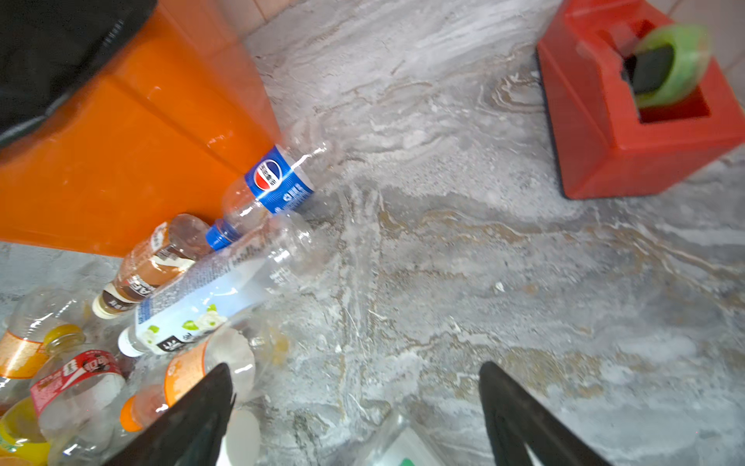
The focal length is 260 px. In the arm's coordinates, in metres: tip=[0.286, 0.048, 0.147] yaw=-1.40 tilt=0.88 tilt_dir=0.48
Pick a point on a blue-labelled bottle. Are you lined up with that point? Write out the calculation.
Blue-labelled bottle: pixel (274, 181)
Where the gripper would land if it went straight down: (406, 351)
Error right in the image ≈ -0.098 m
Error up in the image ≈ 0.134 m
Image right, in the arm's axes = (cos(yaw), sin(yaw)) = (cos(-1.40), sin(-1.40)) = (0.170, -0.985)
Image up, in the arm's axes = (-sin(yaw), cos(yaw)) = (0.985, 0.170)
Move = error right * image right + error up * image up = -0.098 * (0.170, -0.985) + 0.134 * (0.985, 0.170) = (0.115, 0.119) m
New position = tip + move = (0.286, 0.048) + (0.115, 0.119) = (0.401, 0.167) m
Distance to move = sqrt(0.115^2 + 0.119^2) = 0.165 m
Lined up (within 0.02 m)? 0.165 >= 0.02, so no
